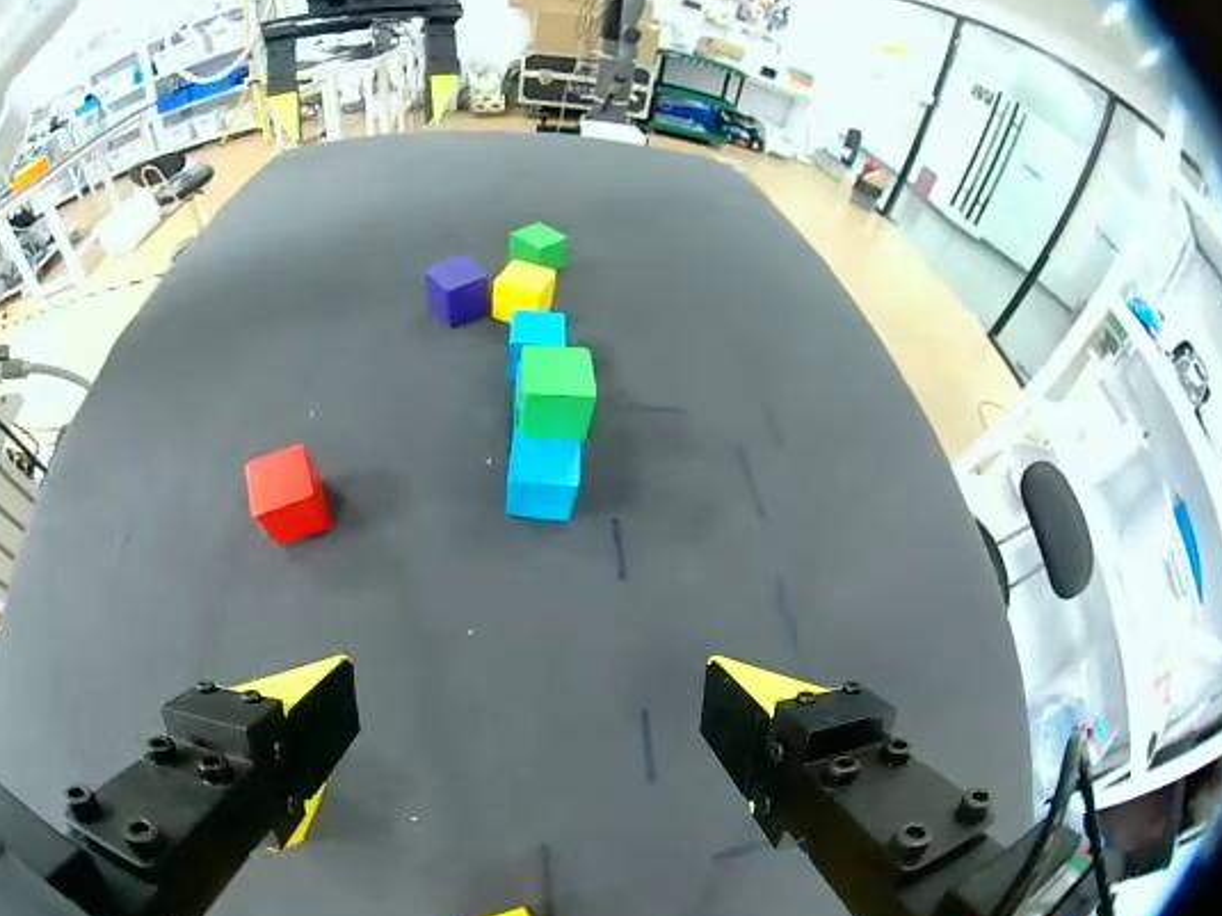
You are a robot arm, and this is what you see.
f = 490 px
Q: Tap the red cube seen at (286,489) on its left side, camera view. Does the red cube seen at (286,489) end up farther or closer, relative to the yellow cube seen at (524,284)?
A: closer
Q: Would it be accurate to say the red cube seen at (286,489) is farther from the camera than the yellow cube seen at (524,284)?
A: no
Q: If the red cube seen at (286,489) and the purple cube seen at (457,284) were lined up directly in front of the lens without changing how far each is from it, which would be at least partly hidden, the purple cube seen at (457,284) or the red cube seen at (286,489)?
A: the purple cube
